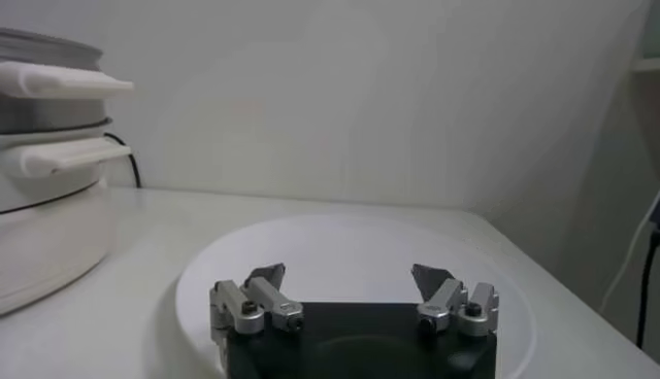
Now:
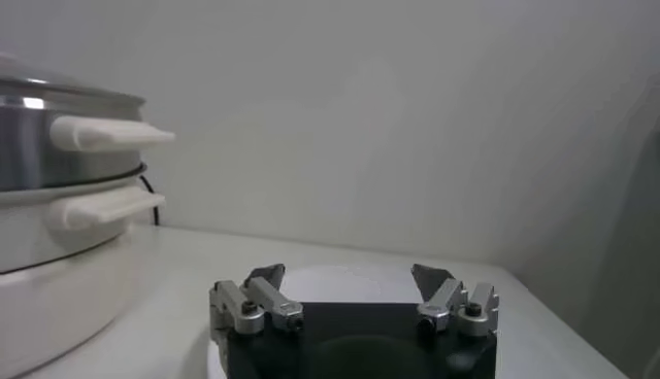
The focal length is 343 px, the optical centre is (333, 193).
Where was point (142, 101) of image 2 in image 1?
[100, 52]
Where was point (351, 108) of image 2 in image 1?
[324, 59]
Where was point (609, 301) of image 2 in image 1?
[582, 242]
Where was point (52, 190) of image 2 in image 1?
[5, 136]
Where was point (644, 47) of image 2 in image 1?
out of view
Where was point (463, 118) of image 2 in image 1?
[438, 66]
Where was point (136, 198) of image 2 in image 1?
[100, 147]
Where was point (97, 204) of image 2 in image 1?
[56, 151]
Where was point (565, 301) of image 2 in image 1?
[541, 244]
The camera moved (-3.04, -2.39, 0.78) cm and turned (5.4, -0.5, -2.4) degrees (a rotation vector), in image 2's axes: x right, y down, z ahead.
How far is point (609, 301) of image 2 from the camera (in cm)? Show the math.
Same point in image 1: (582, 242)
Lens distortion: small
With the camera's turn undone = (582, 242) rotated by (-5.4, 0.5, 2.4) degrees = (589, 287)
Shift in x = 589 - 609 = -20 px
Pixels from centre = 589 - 333 = 256 px
Depth = (focal length · move right - pixels from centre · move ahead) / shift = (343 · (-3.04) - 256 · 0.78) / (-20) = (-1042.72 - 199.68) / (-20) = -1242.4 / (-20) = 62.1 cm
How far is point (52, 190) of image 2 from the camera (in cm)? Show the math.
Same point in image 1: (5, 136)
Lens distortion: small
With the camera's turn undone = (5, 136) rotated by (-5.4, 0.5, 2.4) degrees = (17, 156)
Shift in x = 17 - 52 = -35 px
Pixels from centre = 17 - 333 = -316 px
Depth = (focal length · move right - pixels from centre · move ahead) / shift = (343 · (-3.04) - (-316) · 0.78) / (-35) = (-1042.72 - (-246.48)) / (-35) = -796.24 / (-35) = 22.7 cm
